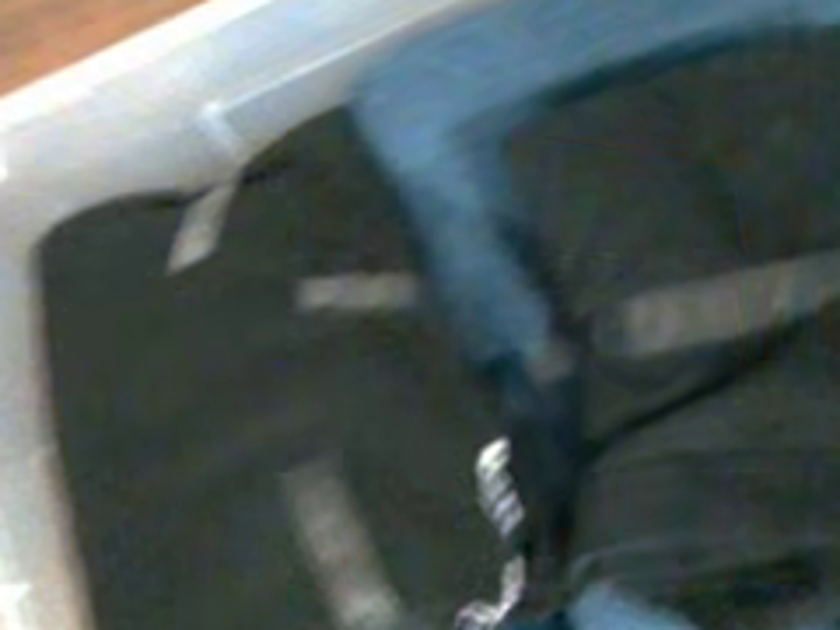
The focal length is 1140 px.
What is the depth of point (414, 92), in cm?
36.1
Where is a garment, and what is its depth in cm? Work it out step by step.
Pixel: (274, 421)
Endpoints: (74, 513), (461, 360)
Apparent span = √((461 − 74)² + (513 − 360)²) = 416 px
True span ≈ 11.3 cm
Depth = focal length × true span ÷ apparent span = 1140 × 11.3 ÷ 416 = 31.0 cm
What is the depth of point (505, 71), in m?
0.355
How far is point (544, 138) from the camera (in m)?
0.328
